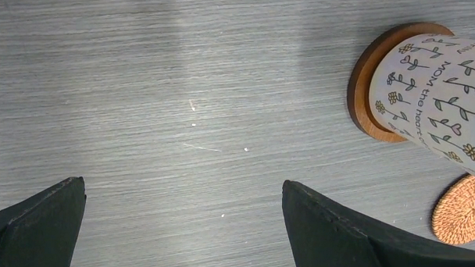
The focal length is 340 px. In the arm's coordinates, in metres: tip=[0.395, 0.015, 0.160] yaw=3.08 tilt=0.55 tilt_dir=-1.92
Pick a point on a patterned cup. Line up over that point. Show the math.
Patterned cup: pixel (444, 86)
Going straight down, the gripper lands at: (155, 106)
Gap right in the image: about 0.188 m
Gap up in the image: about 0.029 m
Image right, in the arm's axes = (cos(yaw), sin(yaw)) = (cos(3.08), sin(3.08)) = (-0.998, 0.062)
Image up, in the arm's axes = (-sin(yaw), cos(yaw)) = (-0.062, -0.998)
Move = gap right * image right + gap up * image up = 0.188 * (-0.998, 0.062) + 0.029 * (-0.062, -0.998) = (-0.189, -0.017) m
Goal = tip + move = (0.395, 0.015) + (-0.189, -0.017) = (0.206, -0.002) m
Distance to move = sqrt((-0.189)^2 + (-0.017)^2) = 0.190 m
Already lined up (within 0.02 m)? 0.190 >= 0.02, so no
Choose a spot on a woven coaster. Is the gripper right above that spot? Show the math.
Woven coaster: pixel (472, 207)
Going straight down, the gripper lands at: (155, 106)
Gap right in the image: about 0.360 m
Gap up in the image: about -0.131 m
Image right, in the arm's axes = (cos(yaw), sin(yaw)) = (cos(3.08), sin(3.08)) = (-0.998, 0.062)
Image up, in the arm's axes = (-sin(yaw), cos(yaw)) = (-0.062, -0.998)
Move = gap right * image right + gap up * image up = 0.360 * (-0.998, 0.062) + (-0.131) * (-0.062, -0.998) = (-0.351, 0.153) m
Goal = tip + move = (0.395, 0.015) + (-0.351, 0.153) = (0.044, 0.168) m
Distance to move = sqrt((-0.351)^2 + 0.153^2) = 0.383 m
Lined up (within 0.02 m)? 0.383 >= 0.02, so no
